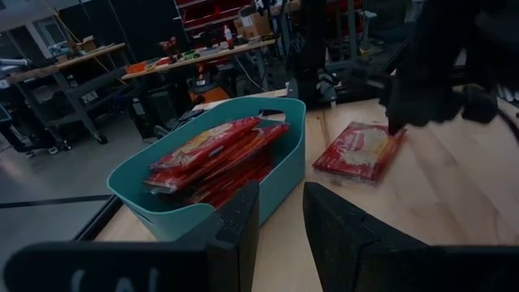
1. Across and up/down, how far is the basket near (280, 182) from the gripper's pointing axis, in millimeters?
15 millimeters right; 113 millimeters down.
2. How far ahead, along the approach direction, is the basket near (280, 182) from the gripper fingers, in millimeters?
229 millimeters.
